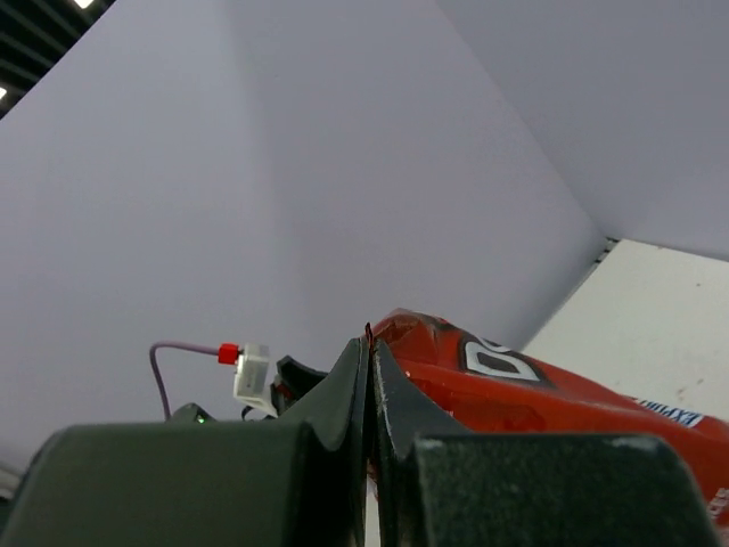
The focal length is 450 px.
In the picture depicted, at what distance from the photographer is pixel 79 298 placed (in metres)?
0.698

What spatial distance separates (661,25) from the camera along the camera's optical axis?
1.643 feet

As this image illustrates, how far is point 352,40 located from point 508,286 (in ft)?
1.833

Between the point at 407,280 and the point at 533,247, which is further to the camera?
the point at 533,247

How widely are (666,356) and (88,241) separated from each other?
3.030 feet

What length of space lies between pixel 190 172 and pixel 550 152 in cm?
66.2

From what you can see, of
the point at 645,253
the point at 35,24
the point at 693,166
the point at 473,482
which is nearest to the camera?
the point at 473,482

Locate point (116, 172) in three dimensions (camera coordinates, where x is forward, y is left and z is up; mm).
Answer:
(668, 387, 163)

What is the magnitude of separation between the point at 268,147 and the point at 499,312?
571mm

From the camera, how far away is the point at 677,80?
539 millimetres

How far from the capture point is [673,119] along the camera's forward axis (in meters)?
0.587

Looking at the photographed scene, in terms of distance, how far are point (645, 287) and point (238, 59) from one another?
79.8 centimetres

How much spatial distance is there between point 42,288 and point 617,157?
0.941 m

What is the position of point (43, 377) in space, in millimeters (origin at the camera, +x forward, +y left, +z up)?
(713, 531, -156)

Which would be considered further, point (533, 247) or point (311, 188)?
point (533, 247)

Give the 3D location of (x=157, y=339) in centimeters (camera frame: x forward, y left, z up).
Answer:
(75.3, 36.5, -9.9)

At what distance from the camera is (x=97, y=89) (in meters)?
0.633

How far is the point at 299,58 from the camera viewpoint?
2.311 ft

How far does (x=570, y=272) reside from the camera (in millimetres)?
986

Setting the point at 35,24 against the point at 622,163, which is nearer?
the point at 622,163

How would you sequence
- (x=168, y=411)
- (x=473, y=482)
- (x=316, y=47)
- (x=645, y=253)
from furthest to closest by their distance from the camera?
1. (x=645, y=253)
2. (x=168, y=411)
3. (x=316, y=47)
4. (x=473, y=482)

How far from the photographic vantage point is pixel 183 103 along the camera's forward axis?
672 millimetres

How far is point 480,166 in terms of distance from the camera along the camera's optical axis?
2.791 ft
